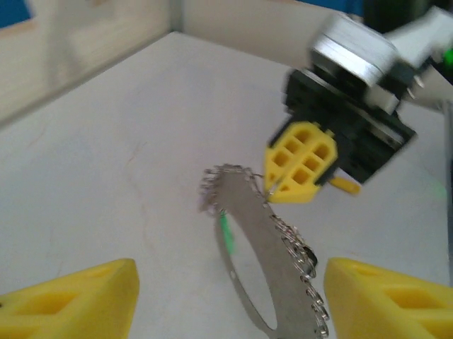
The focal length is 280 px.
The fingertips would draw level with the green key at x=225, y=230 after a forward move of 228 mm.
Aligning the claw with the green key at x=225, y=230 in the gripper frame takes 5 mm to the left and 161 mm down.
